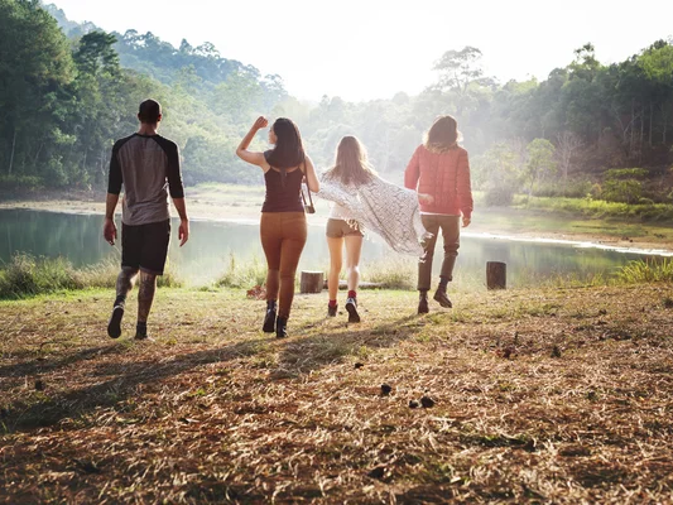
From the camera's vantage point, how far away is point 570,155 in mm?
59455

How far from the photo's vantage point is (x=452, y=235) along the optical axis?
23.4ft

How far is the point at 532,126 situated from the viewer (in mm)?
70235

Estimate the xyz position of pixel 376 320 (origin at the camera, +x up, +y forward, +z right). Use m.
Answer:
(-0.69, 6.82, 0.41)

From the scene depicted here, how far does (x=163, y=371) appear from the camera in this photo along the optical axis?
4.14 m

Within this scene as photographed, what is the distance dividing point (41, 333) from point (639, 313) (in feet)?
17.9

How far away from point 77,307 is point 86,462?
669 cm

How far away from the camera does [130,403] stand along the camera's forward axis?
3.36 m

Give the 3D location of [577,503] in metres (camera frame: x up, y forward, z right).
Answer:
(-0.83, 2.24, 0.80)

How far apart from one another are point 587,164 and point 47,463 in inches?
2485

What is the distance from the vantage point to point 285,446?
276 centimetres

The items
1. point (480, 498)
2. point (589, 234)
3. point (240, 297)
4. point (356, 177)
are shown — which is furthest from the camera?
point (589, 234)

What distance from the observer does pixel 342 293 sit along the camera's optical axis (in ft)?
36.8

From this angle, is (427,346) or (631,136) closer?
(427,346)

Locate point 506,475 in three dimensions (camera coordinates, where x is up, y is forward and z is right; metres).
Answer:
(-0.81, 2.43, 0.62)

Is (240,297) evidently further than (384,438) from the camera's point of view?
Yes

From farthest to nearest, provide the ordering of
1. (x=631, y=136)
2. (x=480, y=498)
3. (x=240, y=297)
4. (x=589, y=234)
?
(x=631, y=136), (x=589, y=234), (x=240, y=297), (x=480, y=498)

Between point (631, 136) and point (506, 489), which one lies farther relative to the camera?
point (631, 136)

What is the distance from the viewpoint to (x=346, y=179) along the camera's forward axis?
668 centimetres

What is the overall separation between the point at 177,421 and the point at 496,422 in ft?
4.80

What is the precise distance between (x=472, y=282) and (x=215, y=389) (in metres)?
12.1

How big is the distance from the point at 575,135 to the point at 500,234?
1256 inches

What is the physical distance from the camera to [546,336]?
5.31 meters
